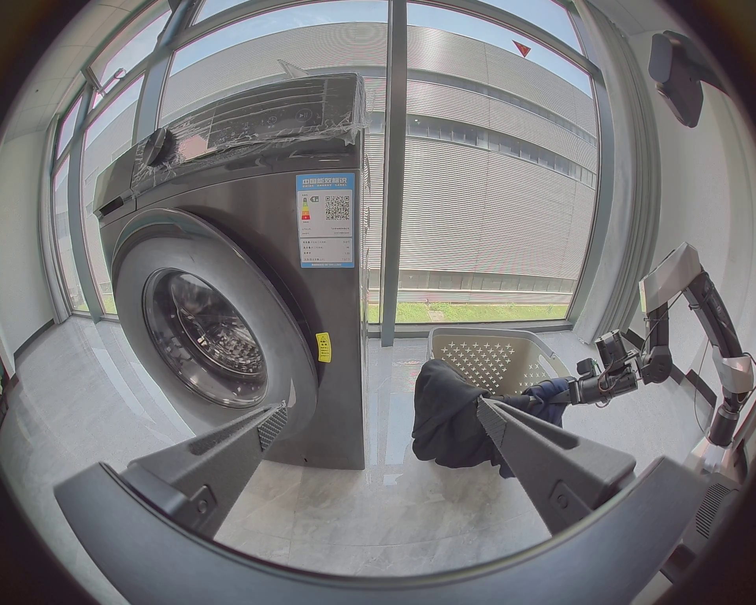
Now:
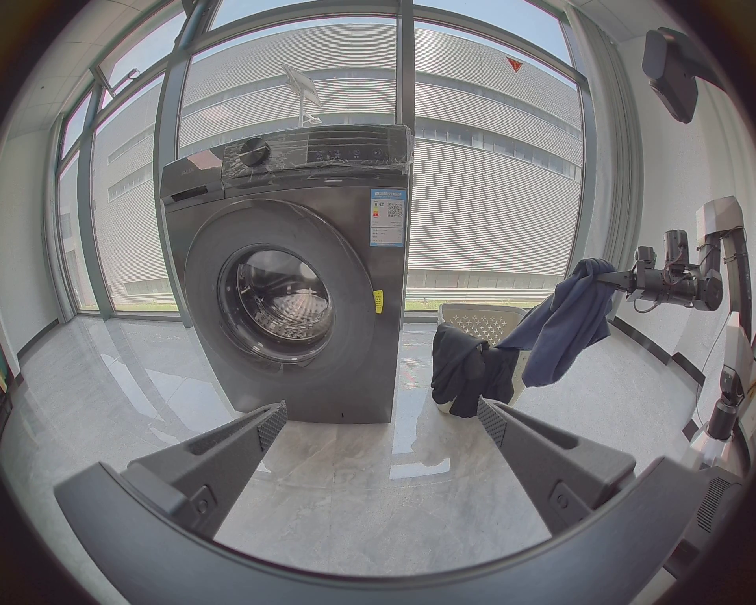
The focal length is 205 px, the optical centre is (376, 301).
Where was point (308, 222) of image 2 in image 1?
[203, 237]
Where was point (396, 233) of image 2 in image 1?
[342, 245]
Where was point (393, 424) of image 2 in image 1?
[368, 471]
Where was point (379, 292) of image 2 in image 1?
[324, 335]
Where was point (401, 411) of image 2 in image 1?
[379, 453]
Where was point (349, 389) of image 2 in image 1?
[307, 438]
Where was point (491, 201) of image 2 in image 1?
[498, 200]
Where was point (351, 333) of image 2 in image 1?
[287, 389]
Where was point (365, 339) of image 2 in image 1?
[305, 399]
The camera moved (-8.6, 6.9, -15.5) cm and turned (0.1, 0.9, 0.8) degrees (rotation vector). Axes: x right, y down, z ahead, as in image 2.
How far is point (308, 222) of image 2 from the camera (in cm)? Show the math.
Match in image 1: (203, 237)
Lens distortion: too large to triangulate
Depth ≈ 34.1 cm
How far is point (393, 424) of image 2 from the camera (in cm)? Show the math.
Match in image 1: (368, 471)
Lens distortion: too large to triangulate
Depth ≈ 66.3 cm
